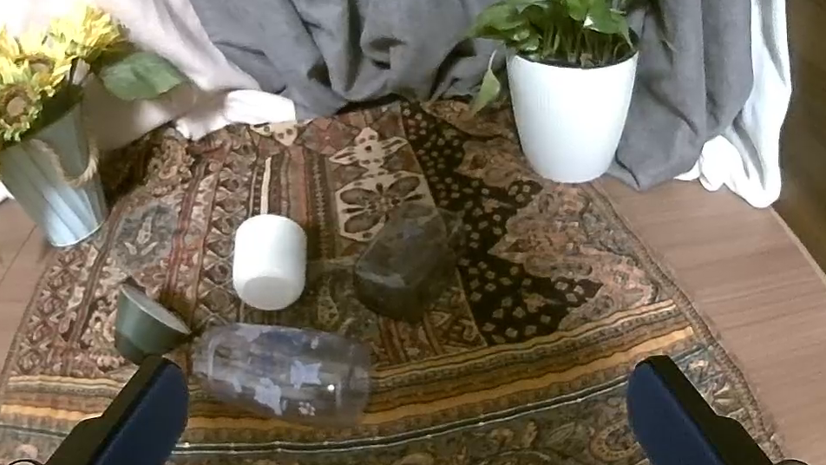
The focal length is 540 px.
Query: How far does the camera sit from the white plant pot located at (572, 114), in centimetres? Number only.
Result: 50.8
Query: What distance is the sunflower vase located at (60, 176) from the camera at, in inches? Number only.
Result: 20.3
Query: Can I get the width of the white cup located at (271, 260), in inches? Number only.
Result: 2.6
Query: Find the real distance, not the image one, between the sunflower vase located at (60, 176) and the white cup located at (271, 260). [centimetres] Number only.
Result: 29.6
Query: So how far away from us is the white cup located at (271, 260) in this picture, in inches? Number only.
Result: 17.6
